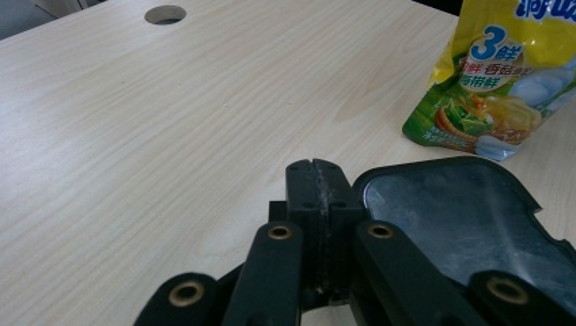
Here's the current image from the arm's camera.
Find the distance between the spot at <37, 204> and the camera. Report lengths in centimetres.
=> 20.2
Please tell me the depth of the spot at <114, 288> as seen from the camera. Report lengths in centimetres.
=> 17.3
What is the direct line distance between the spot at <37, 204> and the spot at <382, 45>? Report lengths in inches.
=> 13.8
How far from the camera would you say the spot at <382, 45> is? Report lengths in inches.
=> 13.2
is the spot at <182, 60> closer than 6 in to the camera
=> No
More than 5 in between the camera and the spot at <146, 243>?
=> Yes
